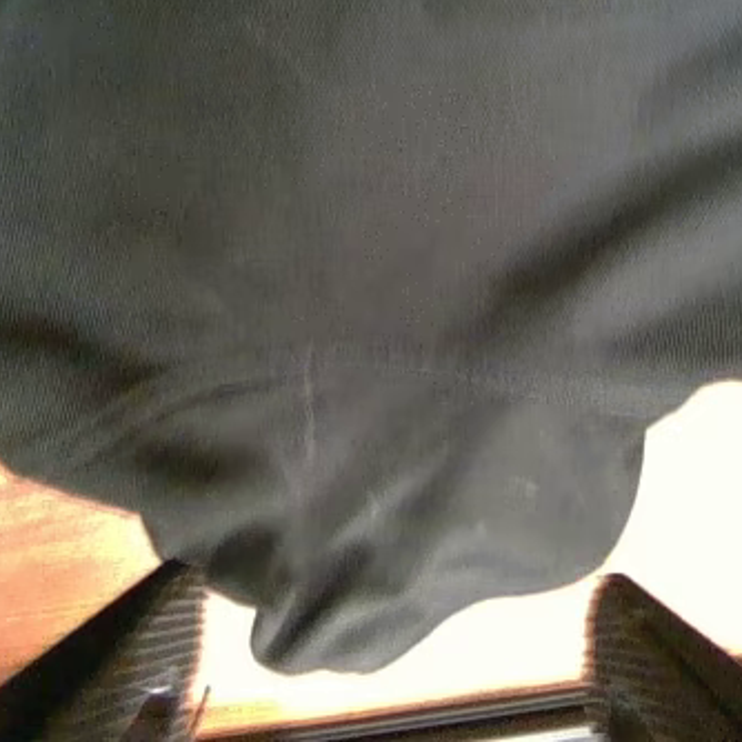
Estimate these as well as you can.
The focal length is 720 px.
**How far is the black fabric @ x=312, y=221 laterally from where the fingertips are? Use m. Round it. Number only. Positive means right.**
-0.02

**how far is the black fabric @ x=312, y=221 off the gripper line vertically in the hand cam
Use m. Round it. Number only. Count up as positive.**
0.02

**What is the forward (approach-axis) distance from the jaw tips to the black fabric @ x=312, y=221? Use m. Round it. Number only.**
0.10

